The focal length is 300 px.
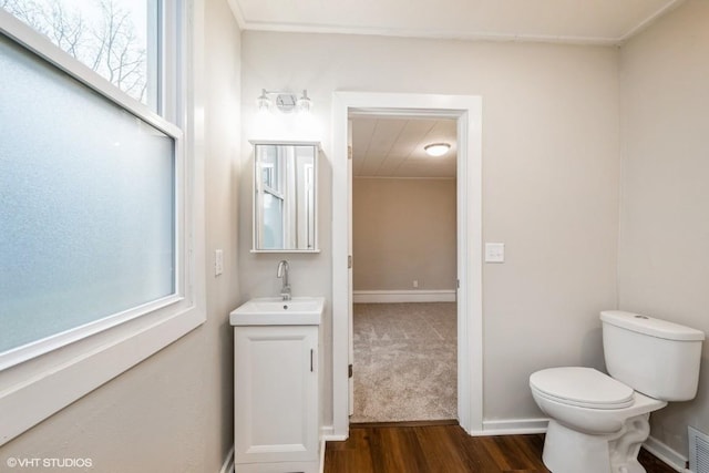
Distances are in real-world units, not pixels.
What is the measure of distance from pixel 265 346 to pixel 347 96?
1472 mm

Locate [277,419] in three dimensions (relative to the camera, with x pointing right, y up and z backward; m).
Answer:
(-0.38, -0.90, -1.48)

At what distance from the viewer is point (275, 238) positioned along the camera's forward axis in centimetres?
178

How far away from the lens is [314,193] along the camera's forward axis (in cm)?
181

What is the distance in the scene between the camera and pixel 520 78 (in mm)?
1900

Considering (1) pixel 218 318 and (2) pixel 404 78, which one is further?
(2) pixel 404 78

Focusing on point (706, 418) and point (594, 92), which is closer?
point (706, 418)

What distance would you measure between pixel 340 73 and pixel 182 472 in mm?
2064

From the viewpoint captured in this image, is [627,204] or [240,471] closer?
[240,471]

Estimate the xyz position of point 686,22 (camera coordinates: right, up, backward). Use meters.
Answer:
(1.73, 1.12, -1.58)

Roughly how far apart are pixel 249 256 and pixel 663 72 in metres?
2.56

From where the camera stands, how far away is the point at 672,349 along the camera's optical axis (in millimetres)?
1448

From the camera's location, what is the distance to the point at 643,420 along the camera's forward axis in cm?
153

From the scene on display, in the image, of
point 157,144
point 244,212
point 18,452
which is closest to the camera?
point 18,452

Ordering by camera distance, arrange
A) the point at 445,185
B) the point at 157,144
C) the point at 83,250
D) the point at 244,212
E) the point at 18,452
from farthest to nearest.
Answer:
the point at 445,185 → the point at 244,212 → the point at 157,144 → the point at 83,250 → the point at 18,452

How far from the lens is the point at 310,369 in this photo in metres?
1.48

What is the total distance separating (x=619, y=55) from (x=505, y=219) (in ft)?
4.22

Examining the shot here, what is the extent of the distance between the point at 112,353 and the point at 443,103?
1.94 meters

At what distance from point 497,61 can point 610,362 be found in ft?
6.23

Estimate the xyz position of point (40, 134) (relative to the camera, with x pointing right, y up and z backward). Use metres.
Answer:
(-0.65, 0.21, -0.62)

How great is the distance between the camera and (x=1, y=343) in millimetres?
536

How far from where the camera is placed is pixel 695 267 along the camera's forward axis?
1543 millimetres

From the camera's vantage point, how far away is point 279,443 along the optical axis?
1485 mm
